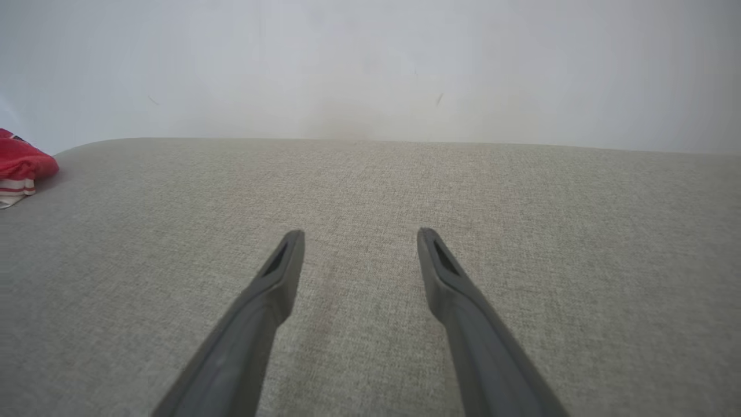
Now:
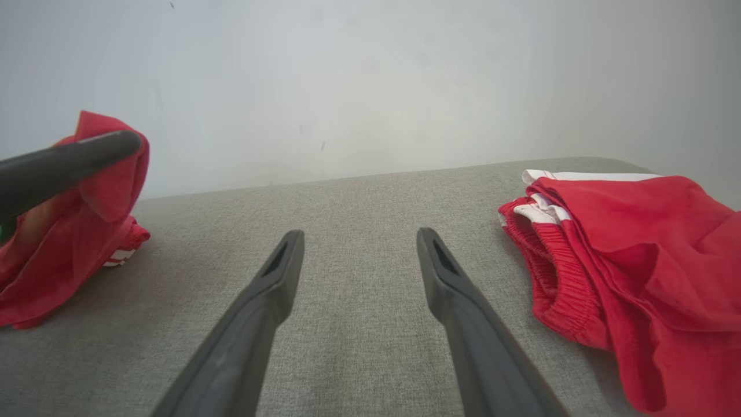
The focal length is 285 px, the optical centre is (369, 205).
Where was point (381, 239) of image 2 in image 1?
[587, 245]
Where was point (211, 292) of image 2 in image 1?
[312, 278]
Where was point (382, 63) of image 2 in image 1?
out of view
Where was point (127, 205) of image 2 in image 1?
moved
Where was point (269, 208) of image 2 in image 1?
[385, 166]
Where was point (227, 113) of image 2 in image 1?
[334, 49]
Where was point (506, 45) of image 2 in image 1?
out of view
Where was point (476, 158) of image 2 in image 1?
[654, 143]
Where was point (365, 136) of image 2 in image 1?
[500, 94]
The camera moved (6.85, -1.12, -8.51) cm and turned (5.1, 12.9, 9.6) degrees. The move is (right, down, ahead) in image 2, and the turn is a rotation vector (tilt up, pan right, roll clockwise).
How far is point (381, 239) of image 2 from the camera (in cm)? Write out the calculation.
Match in image 1: (587, 245)
Lens distortion: small
Corrected for the turn = (587, 245) rotated by (-5.1, -12.9, -9.6) degrees = (506, 236)
Disparity in x = 506 - 381 = 125 px
Pixels from centre = 506 - 369 = 137 px
Depth = (focal length * move right - pixels from centre * move ahead) / disparity = (285 * 6.85 - 137 * (-8.51)) / 125 = (1952.25 - (-1165.87)) / 125 = 3118.12 / 125 = 24.9 cm
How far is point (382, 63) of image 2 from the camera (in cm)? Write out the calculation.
Match in image 1: out of view, so can't triangulate
Depth by eye ~ 44.3 cm
